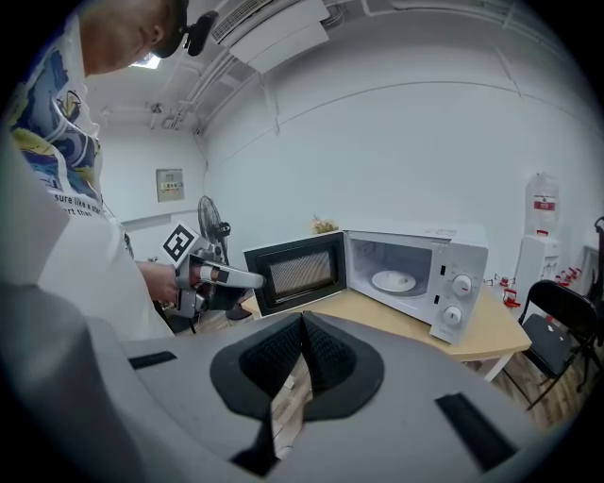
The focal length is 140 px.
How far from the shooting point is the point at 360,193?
3.424 ft

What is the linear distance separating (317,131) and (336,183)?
1.759 feet

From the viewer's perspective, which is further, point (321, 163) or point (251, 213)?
point (251, 213)

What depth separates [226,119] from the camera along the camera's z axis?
167.5 cm

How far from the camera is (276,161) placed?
140.1 centimetres

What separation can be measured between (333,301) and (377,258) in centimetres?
30.9

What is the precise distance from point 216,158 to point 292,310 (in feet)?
8.502

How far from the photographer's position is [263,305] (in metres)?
0.432

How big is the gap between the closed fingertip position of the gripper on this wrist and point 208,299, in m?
0.204

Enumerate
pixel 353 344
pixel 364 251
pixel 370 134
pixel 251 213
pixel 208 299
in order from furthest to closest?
pixel 251 213
pixel 370 134
pixel 364 251
pixel 208 299
pixel 353 344

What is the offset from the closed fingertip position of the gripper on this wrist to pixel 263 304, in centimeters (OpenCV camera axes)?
(-11.9, 15.3, 32.5)

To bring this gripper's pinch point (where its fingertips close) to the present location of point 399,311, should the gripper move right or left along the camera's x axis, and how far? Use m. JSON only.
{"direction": "right", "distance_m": 0.306}

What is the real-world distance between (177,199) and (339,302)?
271.9cm

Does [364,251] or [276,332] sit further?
[364,251]

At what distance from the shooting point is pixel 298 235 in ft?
4.708

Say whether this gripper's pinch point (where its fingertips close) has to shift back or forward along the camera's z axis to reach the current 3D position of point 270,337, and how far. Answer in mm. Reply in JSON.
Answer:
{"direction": "back", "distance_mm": 35}

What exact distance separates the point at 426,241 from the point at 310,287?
384mm

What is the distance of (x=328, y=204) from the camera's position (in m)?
1.203

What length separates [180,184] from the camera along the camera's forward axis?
1.863 m

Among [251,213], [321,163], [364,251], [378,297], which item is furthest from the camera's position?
[251,213]

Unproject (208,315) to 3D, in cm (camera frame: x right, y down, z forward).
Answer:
(-121.2, 96.3, 151.4)

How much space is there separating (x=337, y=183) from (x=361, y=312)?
3.327 feet

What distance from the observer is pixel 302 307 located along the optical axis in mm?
485

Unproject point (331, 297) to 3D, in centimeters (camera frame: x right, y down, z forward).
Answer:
(11.1, 21.7, 51.6)

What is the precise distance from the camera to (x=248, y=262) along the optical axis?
0.397 metres

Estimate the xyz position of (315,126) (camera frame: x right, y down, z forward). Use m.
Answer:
(0.121, -1.051, 1.110)

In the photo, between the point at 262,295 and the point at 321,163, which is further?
the point at 321,163
